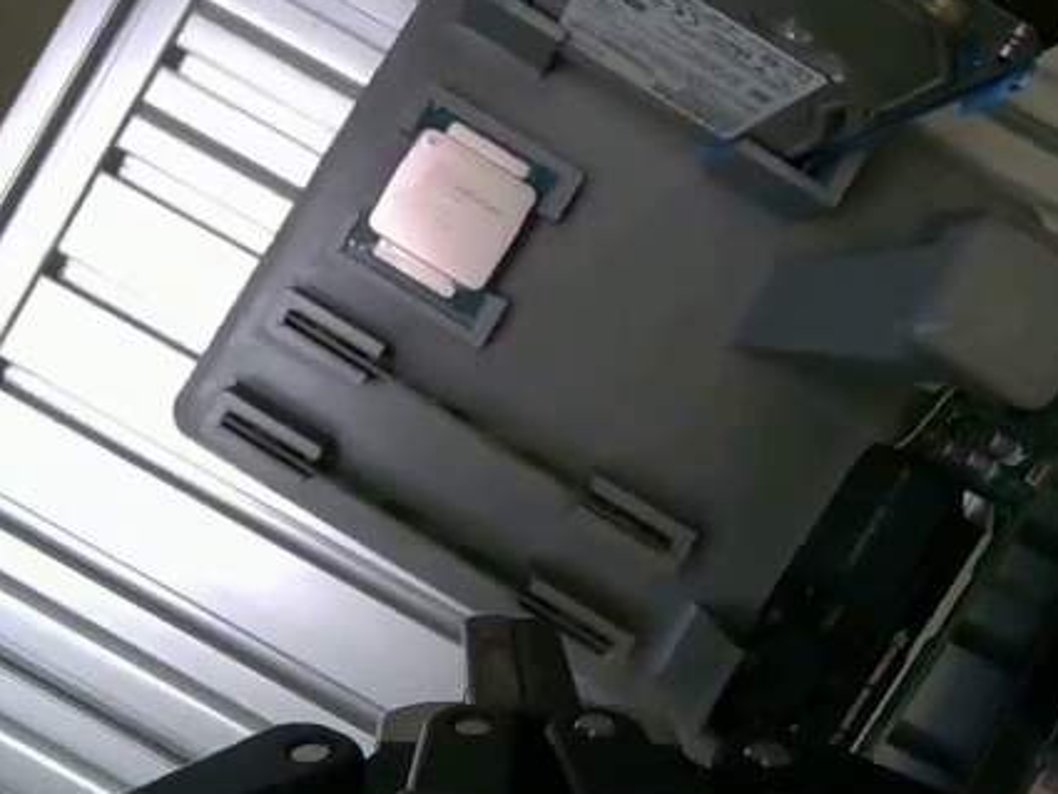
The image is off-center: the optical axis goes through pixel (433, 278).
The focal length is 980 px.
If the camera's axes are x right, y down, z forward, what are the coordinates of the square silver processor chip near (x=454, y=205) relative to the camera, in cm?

(0.6, -2.3, 30.5)

